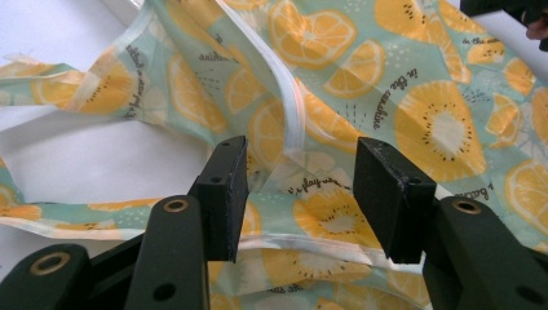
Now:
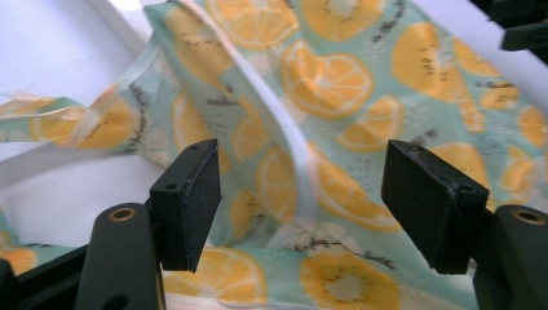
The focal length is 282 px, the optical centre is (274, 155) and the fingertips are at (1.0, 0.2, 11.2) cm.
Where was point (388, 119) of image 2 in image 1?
[371, 62]
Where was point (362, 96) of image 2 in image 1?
[346, 43]
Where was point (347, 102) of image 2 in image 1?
[331, 49]
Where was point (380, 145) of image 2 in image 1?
[365, 89]
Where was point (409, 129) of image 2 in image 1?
[391, 70]
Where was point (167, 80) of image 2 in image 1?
[162, 43]
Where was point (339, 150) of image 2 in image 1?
[327, 99]
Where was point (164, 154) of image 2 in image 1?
[162, 113]
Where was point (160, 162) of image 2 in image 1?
[160, 123]
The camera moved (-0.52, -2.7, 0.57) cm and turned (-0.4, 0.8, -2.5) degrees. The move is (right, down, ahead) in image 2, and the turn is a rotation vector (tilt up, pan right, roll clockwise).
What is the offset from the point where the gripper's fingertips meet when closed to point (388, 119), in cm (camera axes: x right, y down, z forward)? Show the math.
In image 1: (371, 62)
Lens distortion: small
Without the rotation = (371, 62) rotated by (0.4, -0.8, 2.5) degrees = (371, 64)
Disparity in y = 64 − 119 = -55 px
Pixels from centre = 64 − 155 = -91 px
Depth = (focal length × move down − pixels from centre × move ahead) ÷ disparity = (282 × (-2.7) − (-91) × 0.57) ÷ (-55) = (-761.4 − (-51.87)) ÷ (-55) = -709.53 ÷ (-55) = 12.9 cm
Right of the camera = (x − centre x) × depth ÷ focal length = (388 − 274) × 12.9 ÷ 282 = 5.2 cm
Down from the camera = (y − centre y) × depth ÷ focal length = (119 − 155) × 12.9 ÷ 282 = -1.6 cm
Offset = (right, down, depth) − fingertips = (5.2, -1.6, 12.9) − (1.0, 0.2, 11.2) = (4.2, -1.8, 1.7) cm
Would closing now pinch that exact spot? no
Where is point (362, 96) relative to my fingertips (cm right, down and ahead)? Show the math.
In image 1: (346, 43)
Lens distortion: small
Without the rotation = (346, 43) rotated by (0.4, -0.8, 2.5) degrees = (347, 44)
Disparity in y = 44 − 96 = -52 px
Pixels from centre = 44 − 155 = -111 px
Depth = (focal length × move down − pixels from centre × move ahead) ÷ disparity = (282 × (-2.7) − (-111) × 0.57) ÷ (-52) = (-761.4 − (-63.27)) ÷ (-52) = -698.13 ÷ (-52) = 13.4 cm
Right of the camera = (x − centre x) × depth ÷ focal length = (362 − 274) × 13.4 ÷ 282 = 4.2 cm
Down from the camera = (y − centre y) × depth ÷ focal length = (96 − 155) × 13.4 ÷ 282 = -2.8 cm
Offset = (right, down, depth) − fingertips = (4.2, -2.8, 13.4) − (1.0, 0.2, 11.2) = (3.2, -3.0, 2.2) cm
Would closing now pinch that exact spot? no
